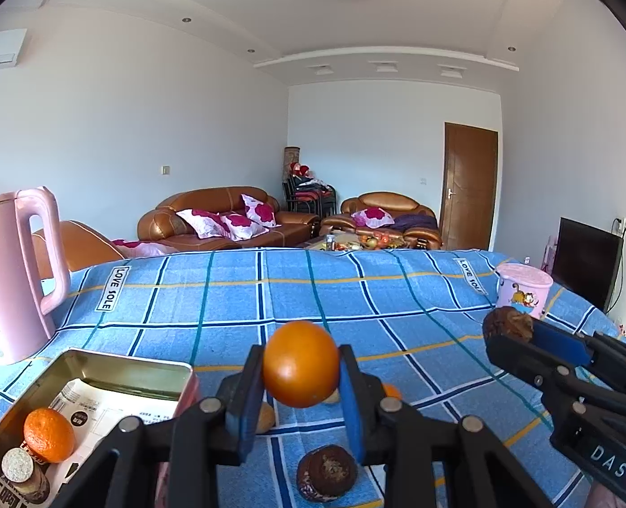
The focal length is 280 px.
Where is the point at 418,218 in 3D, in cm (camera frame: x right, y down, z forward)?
(137.5, -48.6, 340.8)

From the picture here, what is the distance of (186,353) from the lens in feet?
0.84

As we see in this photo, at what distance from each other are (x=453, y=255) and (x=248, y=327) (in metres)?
0.41

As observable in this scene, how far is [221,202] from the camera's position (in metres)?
2.83

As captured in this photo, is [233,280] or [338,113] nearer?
[233,280]

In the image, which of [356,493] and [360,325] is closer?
[356,493]

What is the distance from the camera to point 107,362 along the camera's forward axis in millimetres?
176

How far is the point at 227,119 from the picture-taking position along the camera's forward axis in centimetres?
308.8

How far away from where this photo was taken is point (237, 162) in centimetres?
339.8

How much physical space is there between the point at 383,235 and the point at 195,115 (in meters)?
2.39

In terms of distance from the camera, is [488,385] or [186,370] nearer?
[186,370]

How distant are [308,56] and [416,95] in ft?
5.70

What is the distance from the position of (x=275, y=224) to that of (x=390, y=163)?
208.6cm

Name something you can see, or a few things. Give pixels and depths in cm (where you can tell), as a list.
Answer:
- smaller tangerine [49, 435]
- citrus fruit [301, 364]: 9.7 cm
- open metal tin [129, 372]: 18.2 cm
- blue checked cloth [228, 309]: 33.5 cm
- pink kettle [8, 273]

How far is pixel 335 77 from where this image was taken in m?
3.84

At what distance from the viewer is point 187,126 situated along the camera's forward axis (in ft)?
8.34

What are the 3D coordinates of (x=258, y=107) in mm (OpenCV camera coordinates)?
(-774, -2202, 3628)

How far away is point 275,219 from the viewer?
3342 mm
